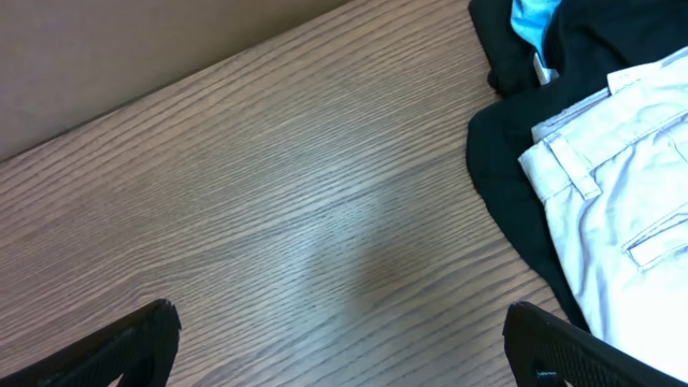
Question: In this image, which is closer: the spot at pixel (x=116, y=360) or the spot at pixel (x=253, y=42)? Return JSON.
Answer: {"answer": "spot at pixel (x=116, y=360)"}

Question: Is the distance from the camera to the spot at pixel (x=639, y=81) smaller than the distance from the camera to the spot at pixel (x=145, y=81)? Return JSON.
Answer: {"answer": true}

Question: camera to the spot at pixel (x=67, y=299) distance pls
In centimetres, please. Return JSON.
Answer: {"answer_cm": 31.0}

Question: Camera distance of the spot at pixel (x=509, y=244) (centimetres)? Return JSON.
Answer: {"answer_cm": 29.0}

Question: How far does the camera sit from the spot at pixel (x=281, y=186) (centimetres)? Return JSON.
Answer: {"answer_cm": 31.0}

Question: How far is the spot at pixel (x=253, y=42) away from the spot at pixel (x=509, y=244) (centimetres)? Return JSON.
Answer: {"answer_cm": 29.2}

